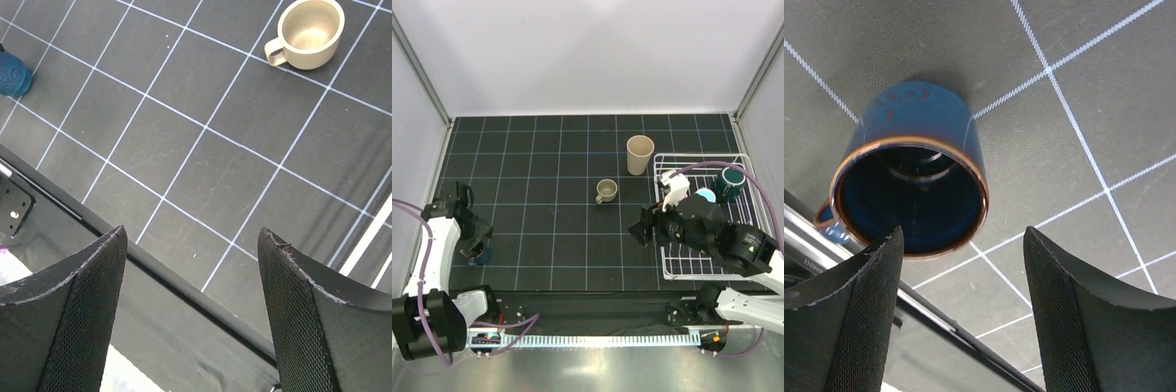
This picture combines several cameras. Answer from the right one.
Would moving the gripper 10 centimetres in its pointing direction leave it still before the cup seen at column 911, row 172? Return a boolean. false
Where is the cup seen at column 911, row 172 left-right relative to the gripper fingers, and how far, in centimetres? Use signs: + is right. -3.1
